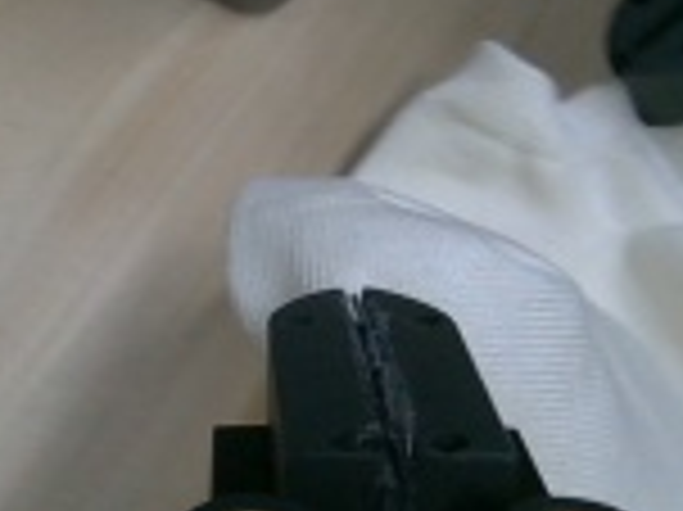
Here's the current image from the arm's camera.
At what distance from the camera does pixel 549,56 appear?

Around 222 millimetres

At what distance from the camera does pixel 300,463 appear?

Around 80 millimetres

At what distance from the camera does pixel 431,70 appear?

Around 210 millimetres

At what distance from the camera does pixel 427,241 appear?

Around 130 millimetres

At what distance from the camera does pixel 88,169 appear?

Around 174 millimetres

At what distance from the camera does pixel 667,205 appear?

Around 179 millimetres

